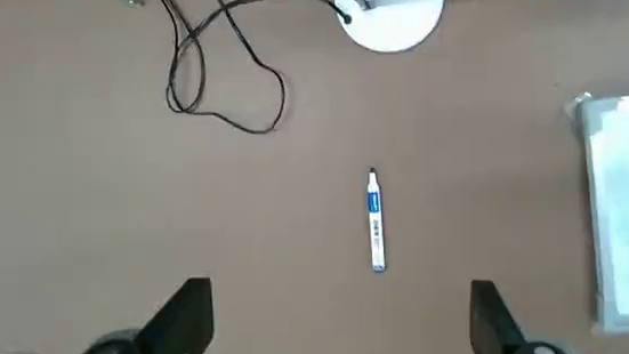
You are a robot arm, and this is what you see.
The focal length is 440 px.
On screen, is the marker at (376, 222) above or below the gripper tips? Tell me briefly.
The marker at (376, 222) appears above the gripper tips in the image.
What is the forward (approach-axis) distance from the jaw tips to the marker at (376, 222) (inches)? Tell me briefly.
About 16.4 in along the axis.
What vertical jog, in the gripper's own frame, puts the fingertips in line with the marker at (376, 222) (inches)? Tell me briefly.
It's 4.2 in down.
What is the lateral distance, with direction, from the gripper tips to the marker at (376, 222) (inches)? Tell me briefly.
0.5 in to the right, approximately.
